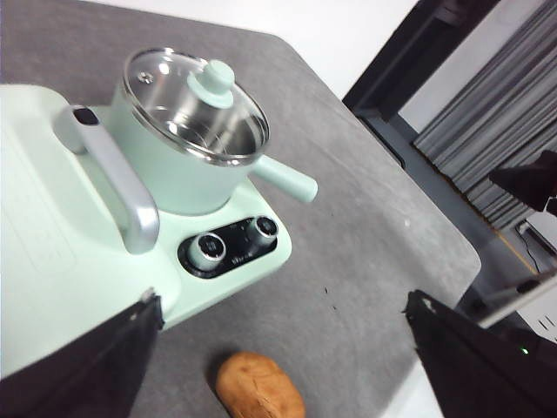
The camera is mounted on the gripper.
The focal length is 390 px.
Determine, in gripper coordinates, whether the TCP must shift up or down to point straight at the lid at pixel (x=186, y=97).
up

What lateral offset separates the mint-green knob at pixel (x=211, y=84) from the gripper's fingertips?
71 millimetres left

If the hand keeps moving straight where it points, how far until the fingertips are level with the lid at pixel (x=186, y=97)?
297 millimetres

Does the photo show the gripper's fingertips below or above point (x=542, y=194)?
below

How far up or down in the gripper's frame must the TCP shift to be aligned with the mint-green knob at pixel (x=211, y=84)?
50 millimetres up

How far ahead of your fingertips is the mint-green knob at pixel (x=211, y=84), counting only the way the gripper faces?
290 millimetres

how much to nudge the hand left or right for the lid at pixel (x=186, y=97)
98 millimetres left

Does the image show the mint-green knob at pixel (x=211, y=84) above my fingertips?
yes

